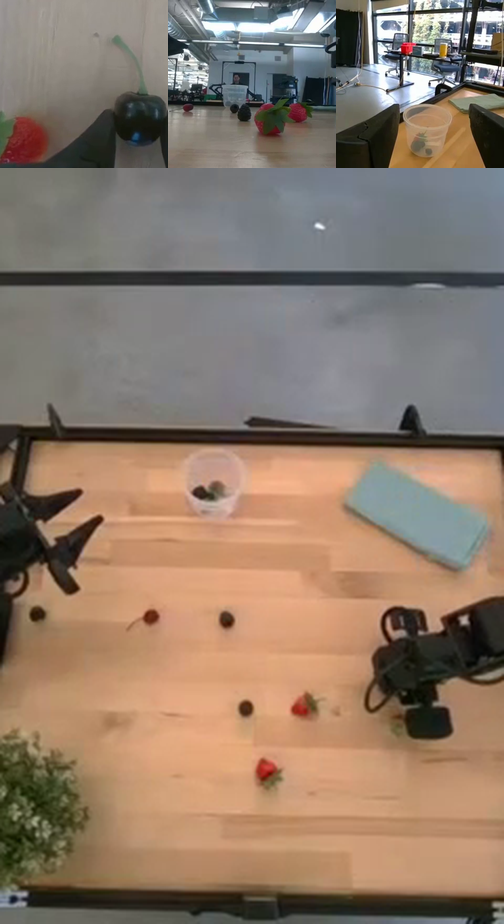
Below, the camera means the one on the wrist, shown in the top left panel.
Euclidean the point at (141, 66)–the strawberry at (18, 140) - 7 cm.
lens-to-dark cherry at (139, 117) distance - 9 cm.
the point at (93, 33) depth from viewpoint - 11 cm.
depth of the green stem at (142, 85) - 10 cm.
